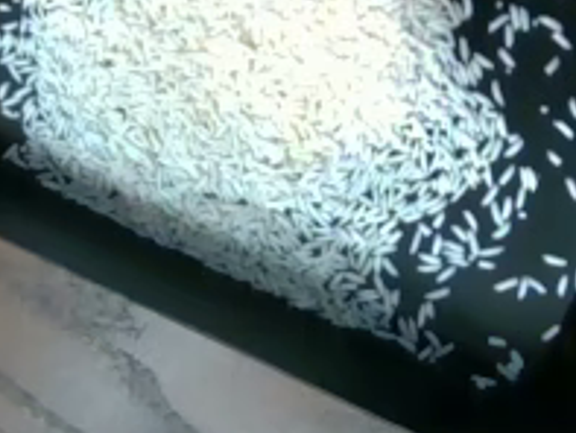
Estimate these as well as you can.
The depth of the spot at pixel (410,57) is 27.3 centimeters.
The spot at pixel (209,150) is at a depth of 28.1 centimeters.
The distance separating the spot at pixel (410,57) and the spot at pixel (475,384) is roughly 9.4 centimeters.
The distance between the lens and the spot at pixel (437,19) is 27.2 centimeters.
